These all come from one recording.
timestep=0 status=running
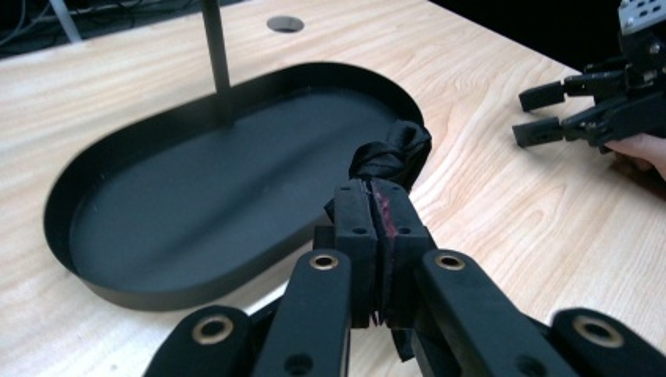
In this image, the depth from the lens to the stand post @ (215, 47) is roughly twenty-five centimetres.
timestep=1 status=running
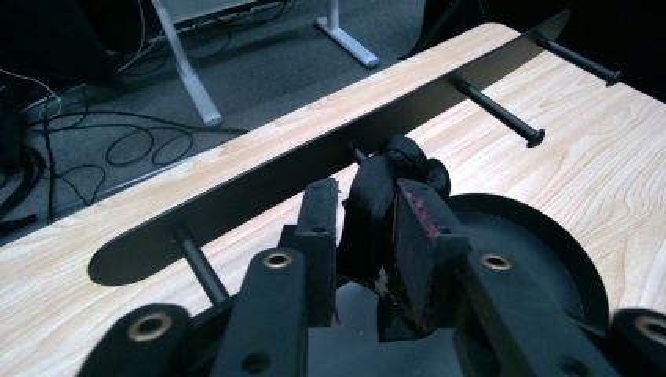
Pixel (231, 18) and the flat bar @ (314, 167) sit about two hundred three centimetres from each other.
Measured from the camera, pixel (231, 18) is one hundred eighty-five centimetres away.
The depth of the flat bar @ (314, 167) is twelve centimetres.
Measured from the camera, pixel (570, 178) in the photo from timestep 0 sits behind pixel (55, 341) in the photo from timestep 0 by thirteen centimetres.
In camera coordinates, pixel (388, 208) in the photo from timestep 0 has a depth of ten centimetres.
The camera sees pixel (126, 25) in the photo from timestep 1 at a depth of one hundred fifty centimetres.
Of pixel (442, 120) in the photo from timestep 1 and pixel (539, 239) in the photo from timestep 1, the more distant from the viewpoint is pixel (442, 120) in the photo from timestep 1.
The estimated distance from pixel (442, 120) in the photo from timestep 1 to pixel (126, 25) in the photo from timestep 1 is one hundred sixty-five centimetres.
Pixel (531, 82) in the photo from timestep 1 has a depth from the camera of forty-four centimetres.
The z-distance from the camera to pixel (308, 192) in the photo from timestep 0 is twenty-seven centimetres.
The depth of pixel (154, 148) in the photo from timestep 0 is twenty-eight centimetres.
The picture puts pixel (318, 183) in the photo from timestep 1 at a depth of eleven centimetres.
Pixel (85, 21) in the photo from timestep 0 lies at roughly one hundred sixty centimetres from the camera.
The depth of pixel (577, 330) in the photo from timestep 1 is five centimetres.
